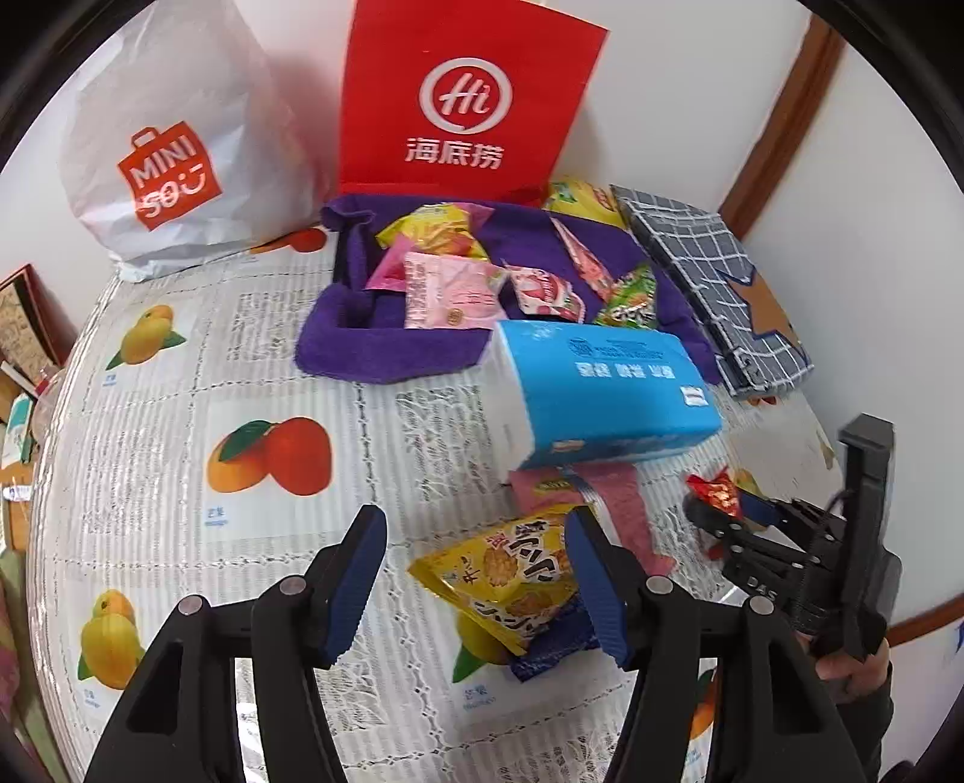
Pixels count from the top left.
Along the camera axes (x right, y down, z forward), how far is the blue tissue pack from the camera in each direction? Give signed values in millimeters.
(50, -14, 194)
